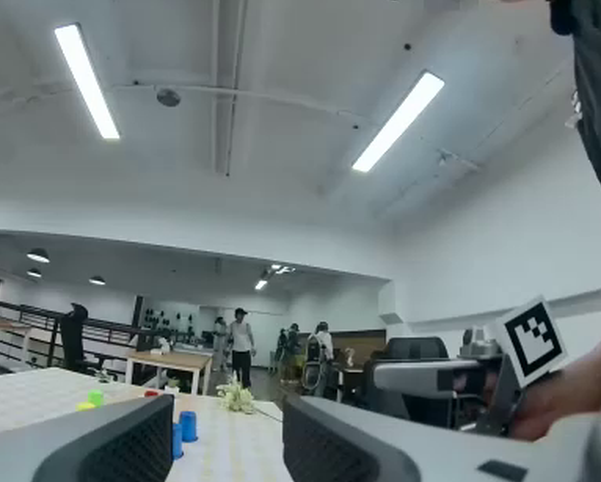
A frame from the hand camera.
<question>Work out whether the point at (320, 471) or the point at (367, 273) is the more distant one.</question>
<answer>the point at (367, 273)</answer>
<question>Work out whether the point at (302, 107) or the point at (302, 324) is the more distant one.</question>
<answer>the point at (302, 324)</answer>
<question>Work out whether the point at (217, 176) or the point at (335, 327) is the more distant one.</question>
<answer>the point at (335, 327)</answer>
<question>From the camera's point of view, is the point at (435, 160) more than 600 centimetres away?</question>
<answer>no</answer>
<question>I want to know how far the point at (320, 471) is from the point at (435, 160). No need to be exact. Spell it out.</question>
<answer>three hundred sixty-six centimetres</answer>
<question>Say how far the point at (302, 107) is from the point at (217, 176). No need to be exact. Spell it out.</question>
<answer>one hundred sixty-two centimetres</answer>
